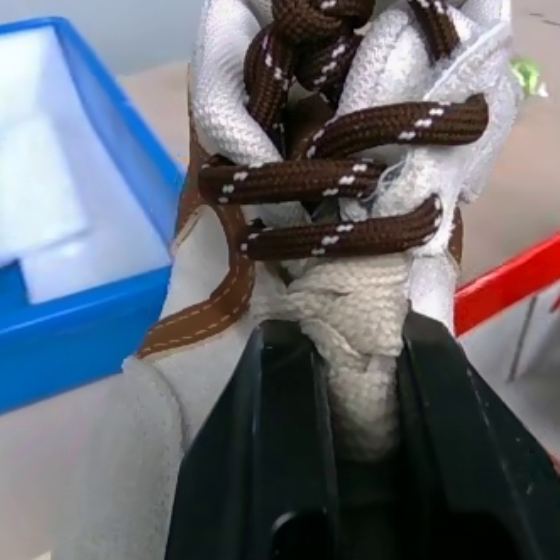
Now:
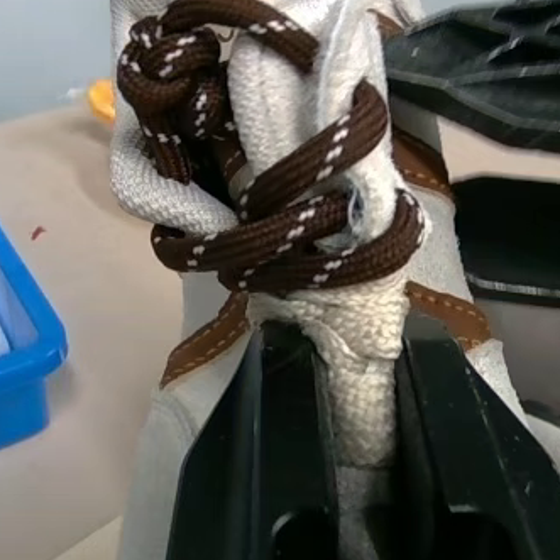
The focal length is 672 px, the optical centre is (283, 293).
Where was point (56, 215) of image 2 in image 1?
hidden
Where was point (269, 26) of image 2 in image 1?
moved
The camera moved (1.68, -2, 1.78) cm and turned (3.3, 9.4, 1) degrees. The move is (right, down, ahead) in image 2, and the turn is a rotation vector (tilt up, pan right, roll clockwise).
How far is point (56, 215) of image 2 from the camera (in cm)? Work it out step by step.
Match in image 1: hidden, so can't triangulate
Estimated depth: about 42.6 cm
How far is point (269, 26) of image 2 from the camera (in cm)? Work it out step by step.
Match in image 1: it moved, so can't triangulate
Estimated depth: about 7.5 cm
